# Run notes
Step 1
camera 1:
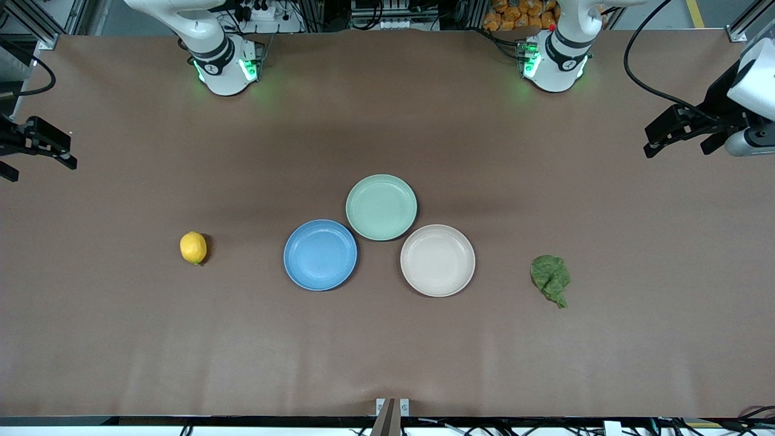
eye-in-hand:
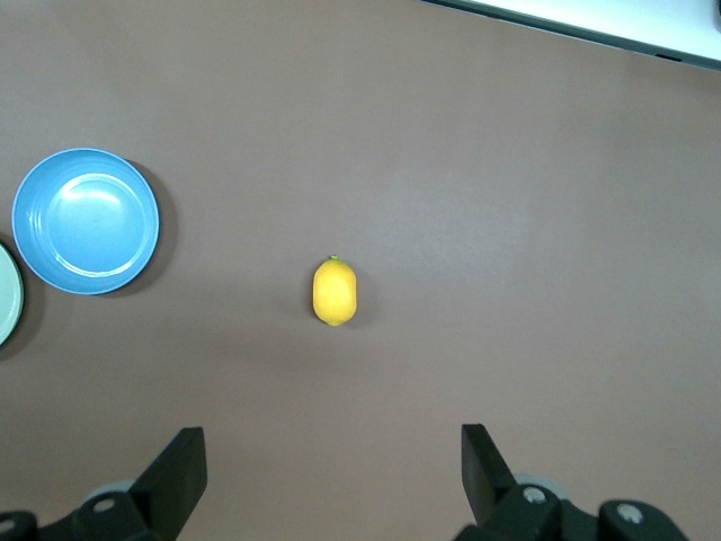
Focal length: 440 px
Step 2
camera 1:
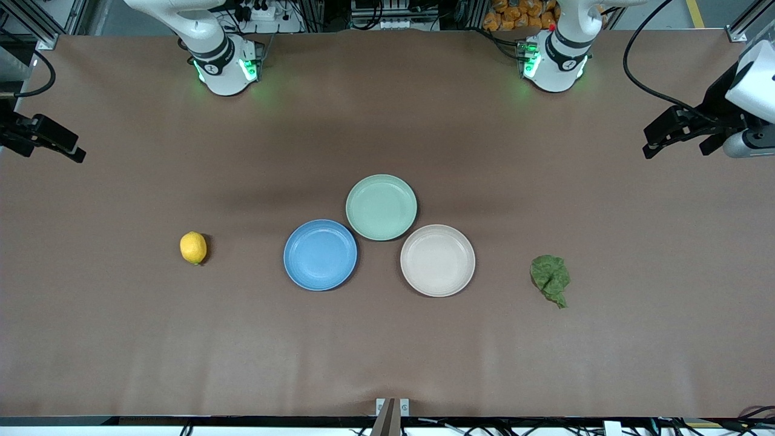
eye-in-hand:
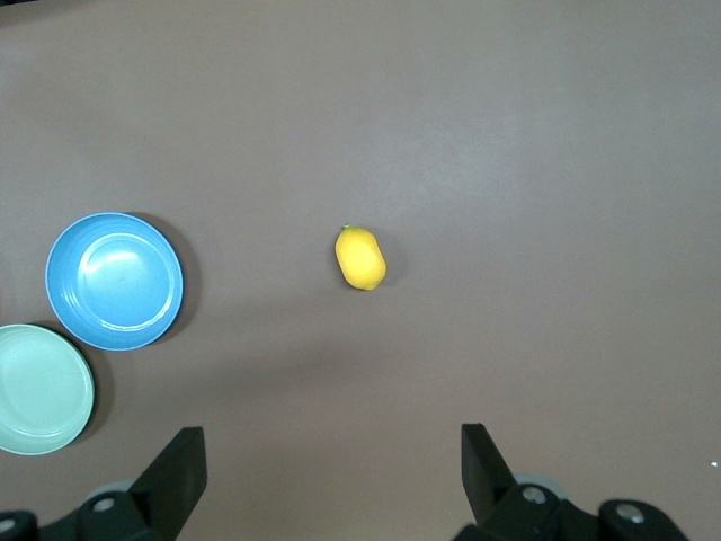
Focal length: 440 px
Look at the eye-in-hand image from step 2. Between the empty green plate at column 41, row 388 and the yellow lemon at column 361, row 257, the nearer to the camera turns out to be the yellow lemon.
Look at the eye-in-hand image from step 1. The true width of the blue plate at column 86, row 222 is 20cm.
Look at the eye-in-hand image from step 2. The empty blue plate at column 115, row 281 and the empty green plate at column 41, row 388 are 21cm apart.
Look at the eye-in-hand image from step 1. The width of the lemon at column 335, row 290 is 6cm.
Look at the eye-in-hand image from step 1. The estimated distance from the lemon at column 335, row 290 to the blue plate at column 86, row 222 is 36cm.
